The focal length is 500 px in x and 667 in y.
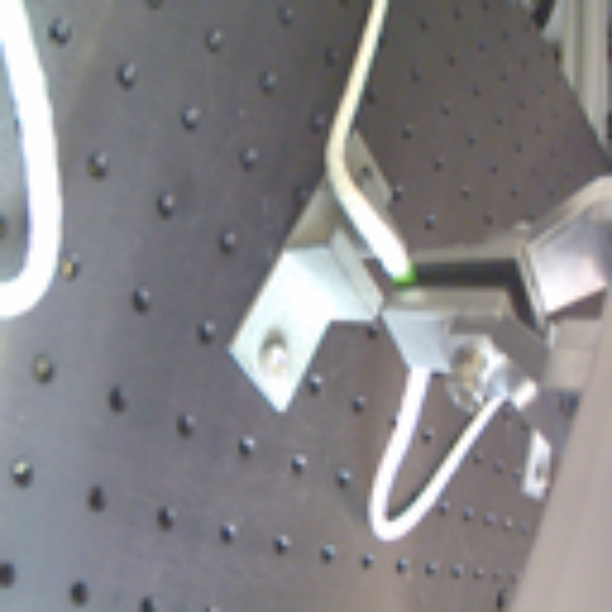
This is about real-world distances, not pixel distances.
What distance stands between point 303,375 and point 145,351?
0.203ft

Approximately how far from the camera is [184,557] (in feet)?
0.515

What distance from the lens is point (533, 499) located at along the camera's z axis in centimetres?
29.9

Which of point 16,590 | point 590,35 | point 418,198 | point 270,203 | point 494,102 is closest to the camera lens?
point 16,590

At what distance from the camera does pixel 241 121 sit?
17.2 cm

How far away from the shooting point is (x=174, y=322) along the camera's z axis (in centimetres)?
15.7

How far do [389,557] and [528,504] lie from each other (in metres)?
0.134

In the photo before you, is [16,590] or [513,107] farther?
[513,107]

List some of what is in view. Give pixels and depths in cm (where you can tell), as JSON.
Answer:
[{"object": "cable", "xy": [346, 117]}, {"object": "metal bracket fixture", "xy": [317, 308], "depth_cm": 18.9}]

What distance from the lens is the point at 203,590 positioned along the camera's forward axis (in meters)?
0.161

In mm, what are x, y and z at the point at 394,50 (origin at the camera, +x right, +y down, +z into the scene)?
(43, -89, 220)

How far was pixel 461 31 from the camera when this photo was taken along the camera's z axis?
0.833 feet

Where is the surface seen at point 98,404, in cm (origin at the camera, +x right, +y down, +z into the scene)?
(-6.1, 2.2, 14.1)

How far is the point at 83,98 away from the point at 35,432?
0.076 meters

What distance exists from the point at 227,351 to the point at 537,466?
23.1cm

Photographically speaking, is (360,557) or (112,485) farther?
(360,557)

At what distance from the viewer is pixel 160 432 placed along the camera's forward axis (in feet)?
0.503

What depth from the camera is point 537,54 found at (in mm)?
312
